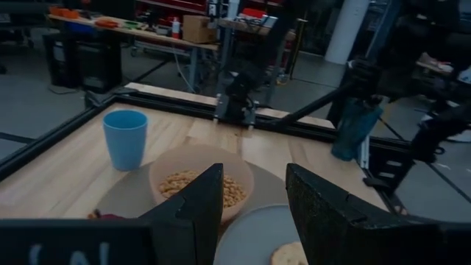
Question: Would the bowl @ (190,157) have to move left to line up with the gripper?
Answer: no

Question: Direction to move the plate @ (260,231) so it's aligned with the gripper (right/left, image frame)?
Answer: left

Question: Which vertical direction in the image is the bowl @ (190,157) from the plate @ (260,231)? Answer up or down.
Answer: up

